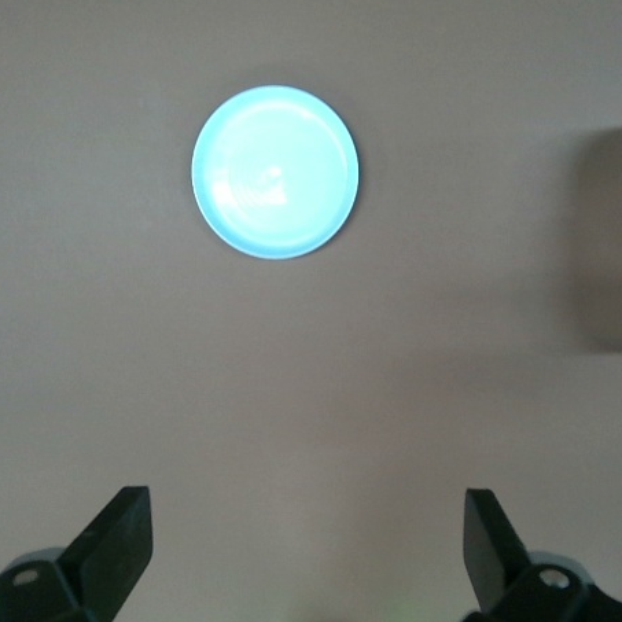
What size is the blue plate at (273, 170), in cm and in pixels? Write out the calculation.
True size ≈ 18.6 cm
Edge pixels: (274, 87), (274, 258)
Apparent size = 258 - 87 = 171 px
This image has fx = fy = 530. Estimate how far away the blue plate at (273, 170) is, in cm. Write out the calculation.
Distance = focal length · true size / apparent size = 530 · 18.6 / 171 = 57.6 cm
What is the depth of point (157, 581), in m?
0.695
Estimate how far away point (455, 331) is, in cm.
63.1
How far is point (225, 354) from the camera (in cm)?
64.2
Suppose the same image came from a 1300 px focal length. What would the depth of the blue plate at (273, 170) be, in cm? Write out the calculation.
Distance = focal length · true size / apparent size = 1300 · 18.6 / 171 = 141.4 cm
